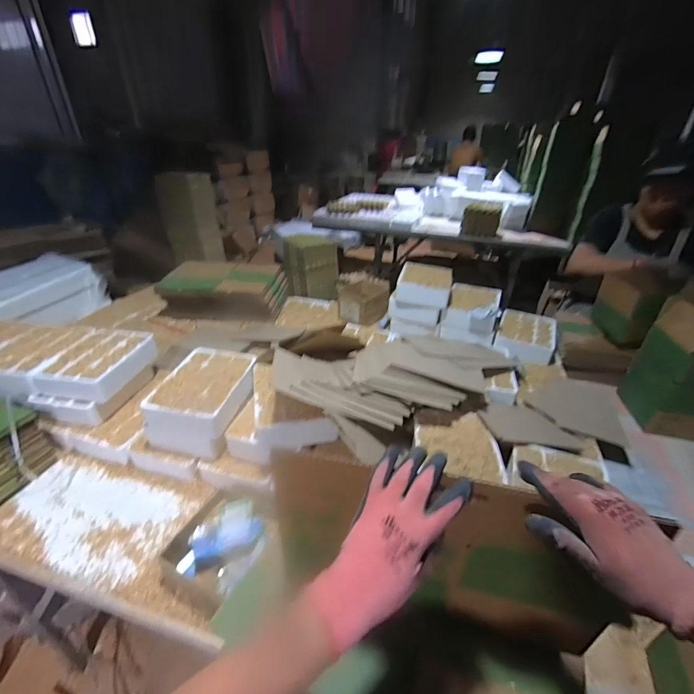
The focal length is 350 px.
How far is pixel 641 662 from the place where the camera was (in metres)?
0.58

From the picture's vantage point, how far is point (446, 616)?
477mm

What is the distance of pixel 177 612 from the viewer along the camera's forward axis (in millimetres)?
626

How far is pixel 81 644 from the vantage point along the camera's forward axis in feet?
3.46

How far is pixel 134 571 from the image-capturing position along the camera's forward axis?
0.69m

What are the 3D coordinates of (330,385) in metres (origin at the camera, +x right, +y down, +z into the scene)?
(-0.038, 0.085, 0.784)

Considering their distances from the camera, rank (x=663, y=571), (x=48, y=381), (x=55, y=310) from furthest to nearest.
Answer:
1. (x=55, y=310)
2. (x=48, y=381)
3. (x=663, y=571)

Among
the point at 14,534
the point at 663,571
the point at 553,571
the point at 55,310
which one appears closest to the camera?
the point at 663,571

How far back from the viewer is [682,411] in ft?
3.37

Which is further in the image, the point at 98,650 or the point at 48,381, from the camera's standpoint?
the point at 98,650

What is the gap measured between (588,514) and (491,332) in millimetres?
930

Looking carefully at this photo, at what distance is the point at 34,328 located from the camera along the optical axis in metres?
1.06

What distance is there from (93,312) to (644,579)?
72.93 inches

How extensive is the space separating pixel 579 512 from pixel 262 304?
1169 mm

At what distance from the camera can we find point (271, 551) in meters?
0.54

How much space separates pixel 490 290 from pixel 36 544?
148.9 cm

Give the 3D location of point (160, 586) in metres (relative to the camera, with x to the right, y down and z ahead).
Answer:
(-0.351, 0.452, 0.665)

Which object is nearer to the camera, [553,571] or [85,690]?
[553,571]

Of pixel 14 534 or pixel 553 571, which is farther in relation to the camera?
pixel 14 534

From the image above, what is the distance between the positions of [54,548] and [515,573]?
0.87 m

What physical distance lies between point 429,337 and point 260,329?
66.2cm

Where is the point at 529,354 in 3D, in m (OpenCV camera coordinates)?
(0.603, 0.024, 1.162)

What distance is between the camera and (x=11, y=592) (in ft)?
2.95
